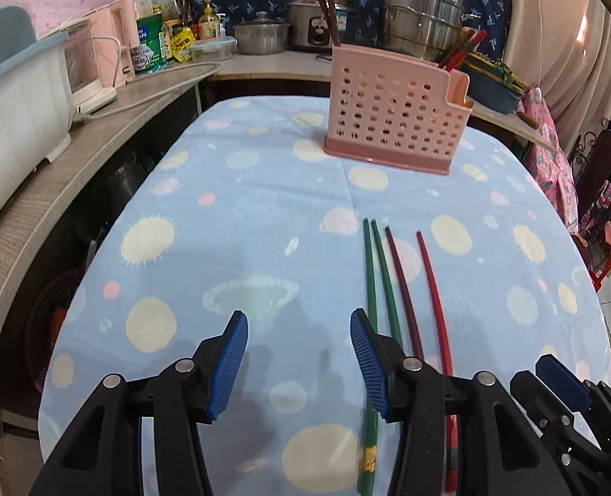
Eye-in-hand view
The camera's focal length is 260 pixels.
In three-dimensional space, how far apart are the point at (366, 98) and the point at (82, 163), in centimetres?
35 centimetres.
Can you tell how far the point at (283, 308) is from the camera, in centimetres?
19 centimetres.
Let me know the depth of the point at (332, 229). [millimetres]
244 millimetres.
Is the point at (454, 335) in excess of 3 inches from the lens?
Yes.
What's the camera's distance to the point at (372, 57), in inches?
9 inches.
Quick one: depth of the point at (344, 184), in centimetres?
29 centimetres.
